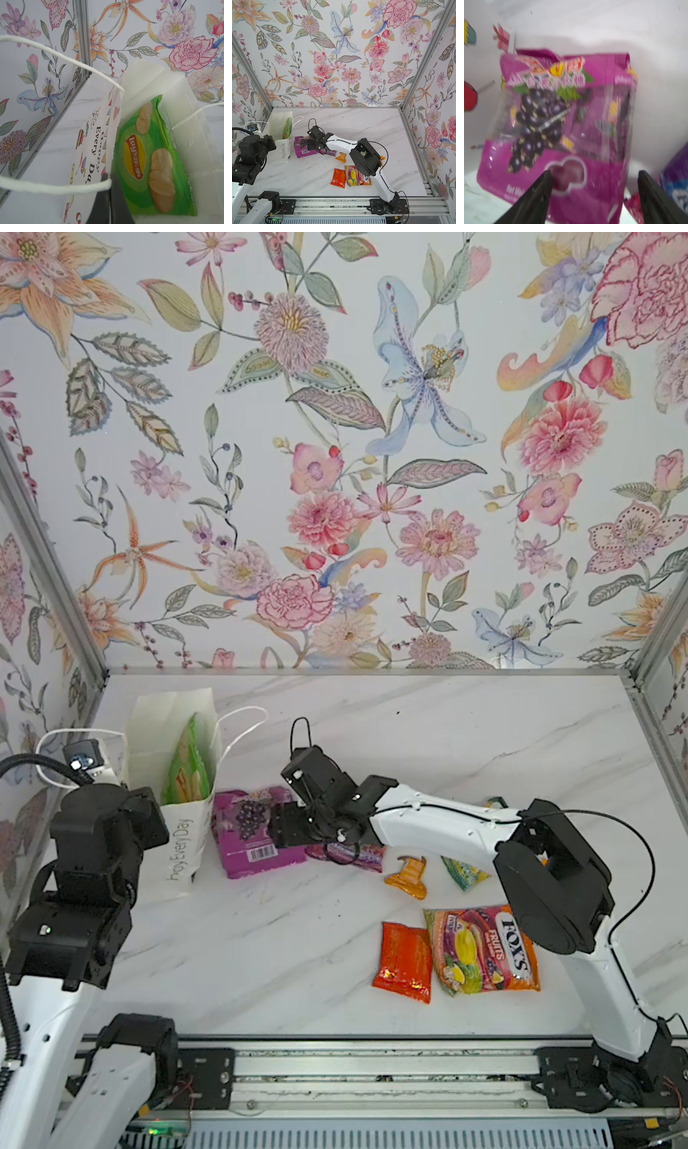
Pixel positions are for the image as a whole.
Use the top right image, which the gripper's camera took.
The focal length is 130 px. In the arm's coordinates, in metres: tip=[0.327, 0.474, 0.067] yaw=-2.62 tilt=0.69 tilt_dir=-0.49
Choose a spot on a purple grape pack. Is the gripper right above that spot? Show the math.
Purple grape pack: at (564, 120)
Going straight down, the gripper lands at: (592, 177)
Gap right in the image ≈ -0.024 m
Gap up in the image ≈ 0.040 m
Image right, in the arm's axes = (cos(yaw), sin(yaw)) = (cos(-2.62), sin(-2.62)) = (-0.867, -0.498)
Image up, in the arm's axes = (-sin(yaw), cos(yaw)) = (0.498, -0.867)
Move = gap right × image right + gap up × image up = -0.024 × (-0.867, -0.498) + 0.040 × (0.498, -0.867) = (0.041, -0.023) m
Goal = tip + move = (0.327, 0.474) + (0.041, -0.023) = (0.368, 0.451) m
Length of the move = √(0.041² + (-0.023)²) = 0.047 m
Lined up (within 0.02 m)? 0.047 ≥ 0.02, so no
